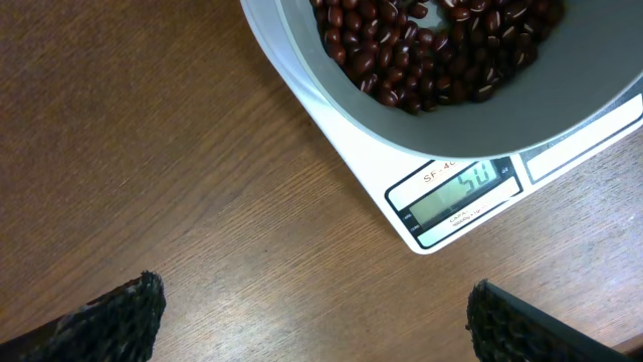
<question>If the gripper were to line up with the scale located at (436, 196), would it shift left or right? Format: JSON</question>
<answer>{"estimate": "right"}</answer>
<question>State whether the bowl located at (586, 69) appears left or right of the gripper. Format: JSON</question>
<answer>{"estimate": "right"}</answer>
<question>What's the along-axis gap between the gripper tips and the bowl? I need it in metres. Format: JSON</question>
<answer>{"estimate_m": 0.038}</answer>
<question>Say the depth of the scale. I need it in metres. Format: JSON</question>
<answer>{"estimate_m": 0.183}</answer>
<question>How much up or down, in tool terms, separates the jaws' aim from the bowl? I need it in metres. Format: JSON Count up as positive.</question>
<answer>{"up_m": 0.059}</answer>
